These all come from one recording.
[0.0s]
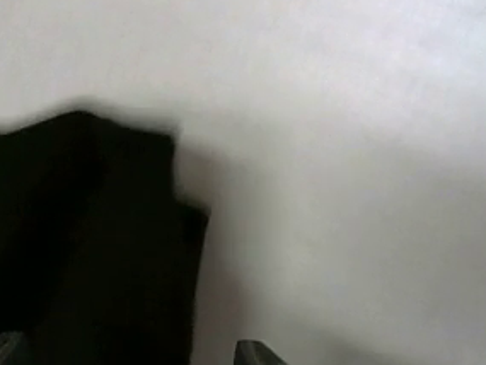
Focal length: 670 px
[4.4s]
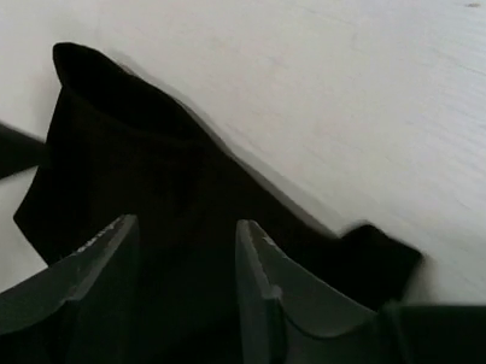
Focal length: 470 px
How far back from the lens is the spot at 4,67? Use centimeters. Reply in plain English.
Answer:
I'd estimate 52.5 cm.
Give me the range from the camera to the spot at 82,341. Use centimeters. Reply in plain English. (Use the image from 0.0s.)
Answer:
Roughly 20.0 cm.
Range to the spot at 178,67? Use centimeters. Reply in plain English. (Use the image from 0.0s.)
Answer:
About 19.3 cm.
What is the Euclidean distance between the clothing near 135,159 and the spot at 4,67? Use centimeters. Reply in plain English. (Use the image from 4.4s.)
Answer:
approx 30.3 cm
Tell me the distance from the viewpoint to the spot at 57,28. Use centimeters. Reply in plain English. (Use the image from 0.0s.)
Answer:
It's about 20.7 cm away.
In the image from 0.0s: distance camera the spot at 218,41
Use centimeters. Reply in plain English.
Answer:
I'd estimate 18.8 cm.
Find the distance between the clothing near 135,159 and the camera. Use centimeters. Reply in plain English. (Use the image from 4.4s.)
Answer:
Roughly 33.1 cm from the viewpoint.
